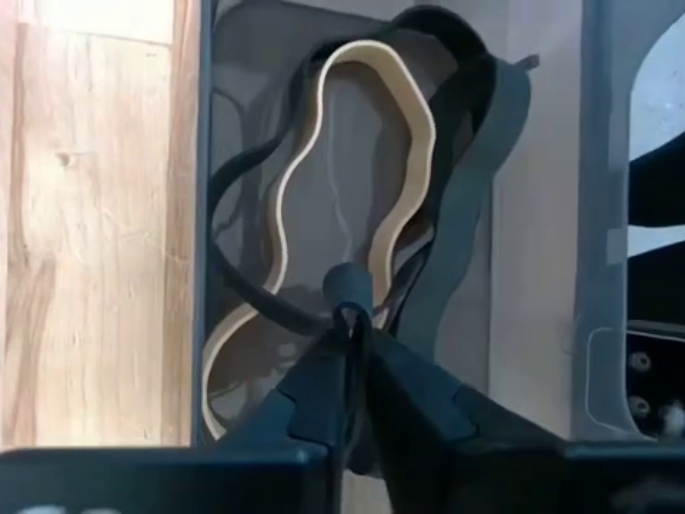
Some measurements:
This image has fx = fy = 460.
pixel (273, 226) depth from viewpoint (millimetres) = 155
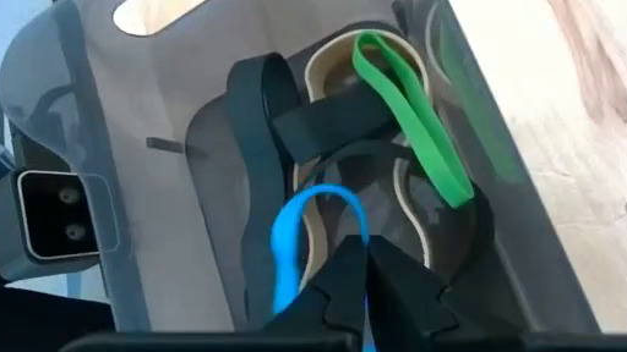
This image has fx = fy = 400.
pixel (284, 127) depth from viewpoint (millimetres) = 138
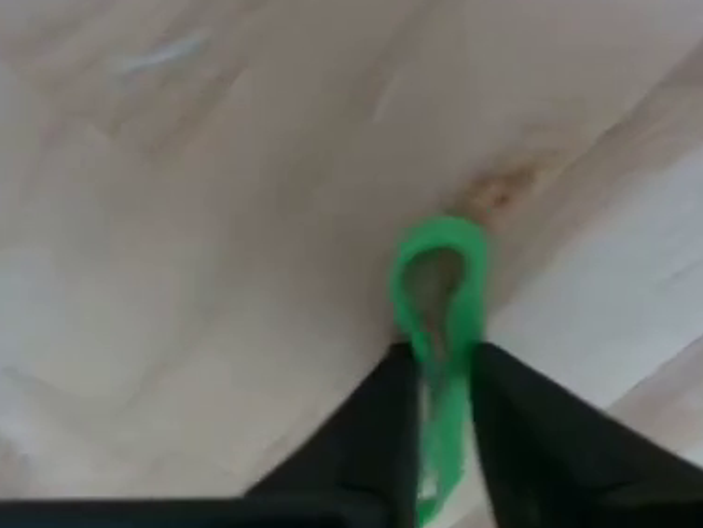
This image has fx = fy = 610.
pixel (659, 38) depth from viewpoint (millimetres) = 87
